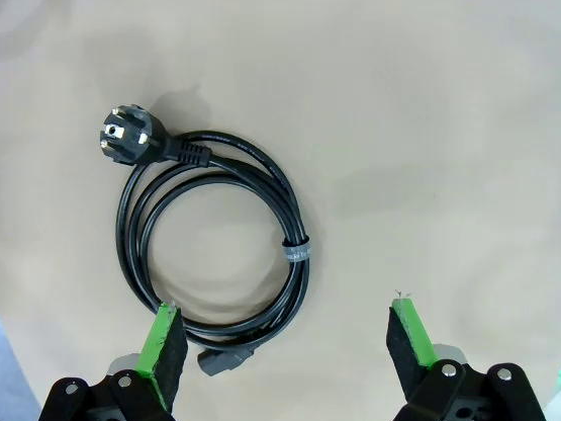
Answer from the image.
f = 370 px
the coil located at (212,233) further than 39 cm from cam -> no
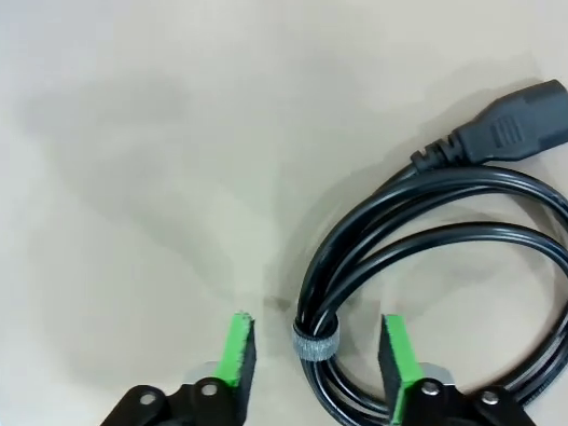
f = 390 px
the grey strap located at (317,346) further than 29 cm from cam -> no
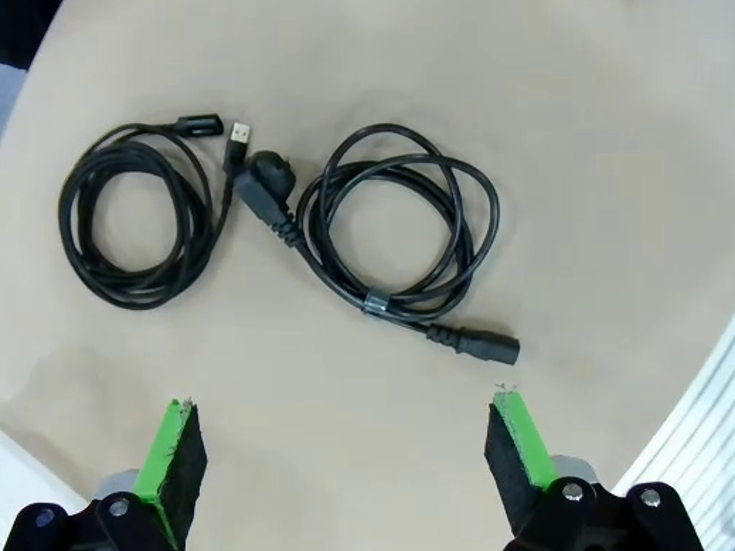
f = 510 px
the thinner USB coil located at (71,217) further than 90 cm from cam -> no
